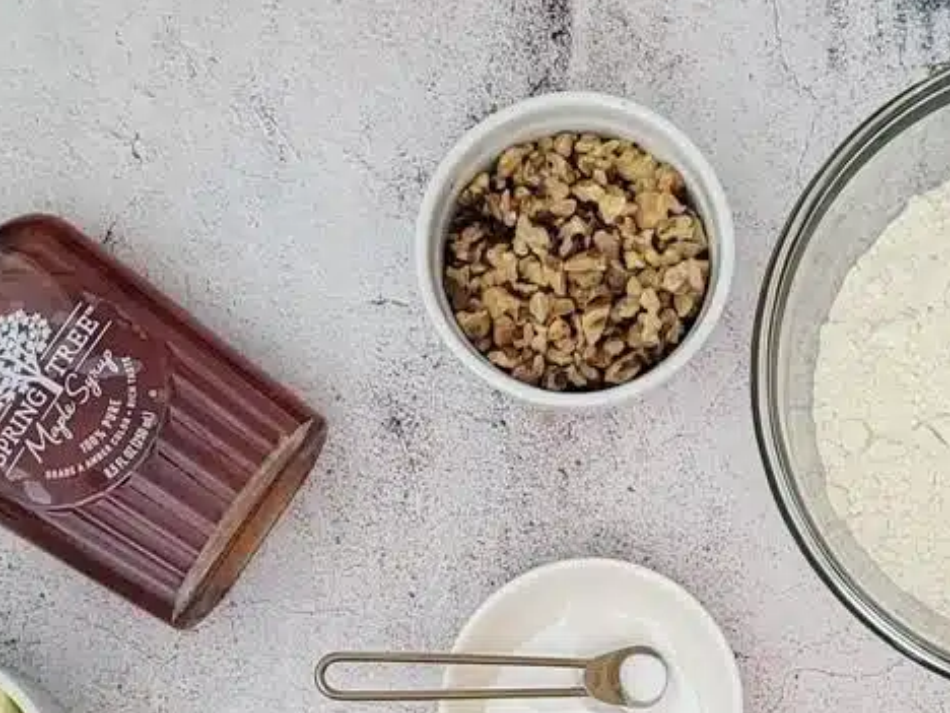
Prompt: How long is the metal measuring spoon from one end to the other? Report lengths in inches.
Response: That's around 4.3in.

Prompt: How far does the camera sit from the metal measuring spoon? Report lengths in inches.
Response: I'd estimate 26.6in.

